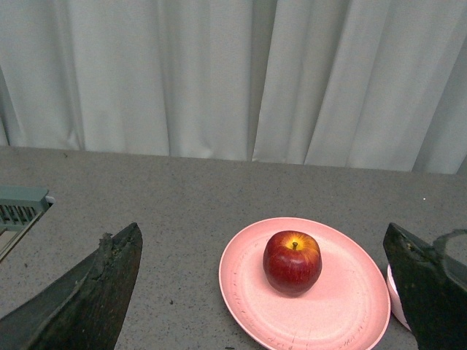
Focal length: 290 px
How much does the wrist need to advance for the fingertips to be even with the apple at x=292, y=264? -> About 176 mm
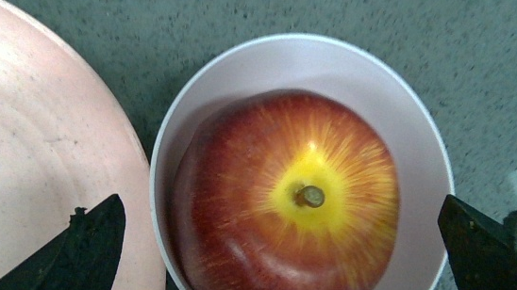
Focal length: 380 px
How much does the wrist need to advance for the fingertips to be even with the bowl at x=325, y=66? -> About 62 mm
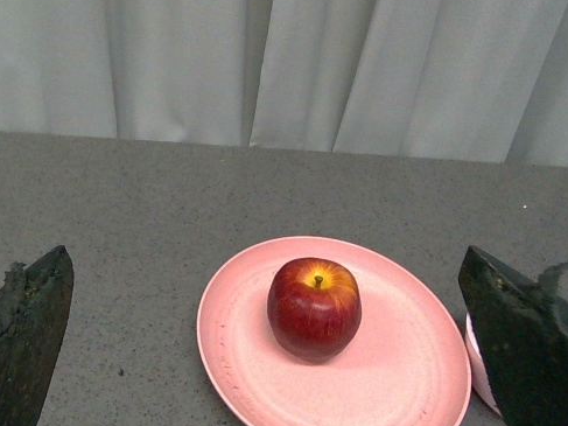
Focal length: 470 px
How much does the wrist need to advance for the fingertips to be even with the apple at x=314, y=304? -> About 181 mm
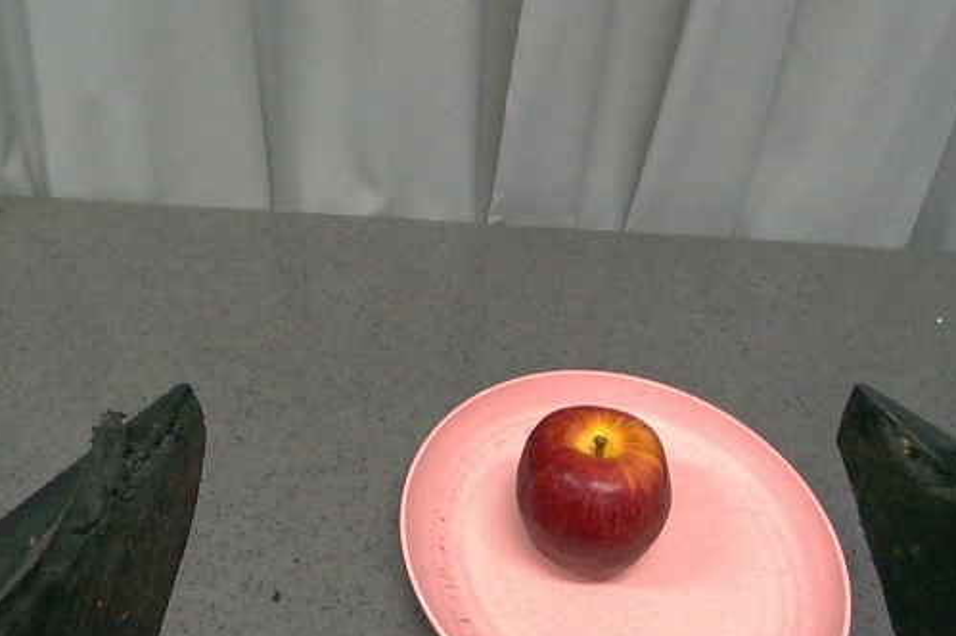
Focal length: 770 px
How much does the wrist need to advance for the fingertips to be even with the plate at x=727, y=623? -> About 157 mm
